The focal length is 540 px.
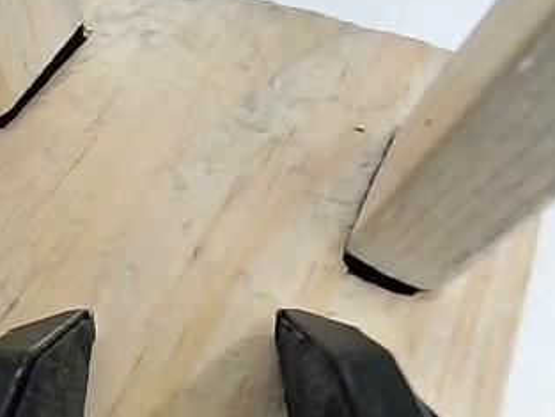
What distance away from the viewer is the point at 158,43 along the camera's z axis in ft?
0.520

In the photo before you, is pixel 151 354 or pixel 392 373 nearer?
pixel 392 373

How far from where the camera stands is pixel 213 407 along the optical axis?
9.4 centimetres

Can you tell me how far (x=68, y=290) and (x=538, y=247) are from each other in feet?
0.338

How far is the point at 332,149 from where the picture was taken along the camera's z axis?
0.449 feet

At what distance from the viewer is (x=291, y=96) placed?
0.147m

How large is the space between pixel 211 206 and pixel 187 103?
0.112ft

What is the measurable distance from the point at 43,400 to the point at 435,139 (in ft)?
0.233

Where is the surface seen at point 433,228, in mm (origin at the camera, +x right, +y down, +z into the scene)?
(28, 4, 103)

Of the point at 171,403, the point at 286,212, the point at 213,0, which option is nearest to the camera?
the point at 171,403

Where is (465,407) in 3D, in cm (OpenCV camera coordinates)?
(3.5, 3.8, 10.4)

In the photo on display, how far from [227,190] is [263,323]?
3.5 centimetres

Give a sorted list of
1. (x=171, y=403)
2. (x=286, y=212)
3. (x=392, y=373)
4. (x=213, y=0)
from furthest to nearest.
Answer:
(x=213, y=0) > (x=286, y=212) > (x=171, y=403) > (x=392, y=373)

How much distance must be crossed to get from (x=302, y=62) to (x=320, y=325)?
0.091 metres

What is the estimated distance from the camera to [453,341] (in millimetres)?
112

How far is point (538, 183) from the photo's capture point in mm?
87

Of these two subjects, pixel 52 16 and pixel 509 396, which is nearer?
pixel 509 396

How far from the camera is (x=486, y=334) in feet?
0.374

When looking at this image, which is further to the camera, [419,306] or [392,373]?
[419,306]

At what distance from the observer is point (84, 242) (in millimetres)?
113

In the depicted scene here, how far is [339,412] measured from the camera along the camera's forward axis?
65 millimetres

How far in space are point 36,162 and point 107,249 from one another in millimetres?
32

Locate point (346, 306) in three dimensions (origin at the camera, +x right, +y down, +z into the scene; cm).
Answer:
(1.4, 2.0, 11.2)
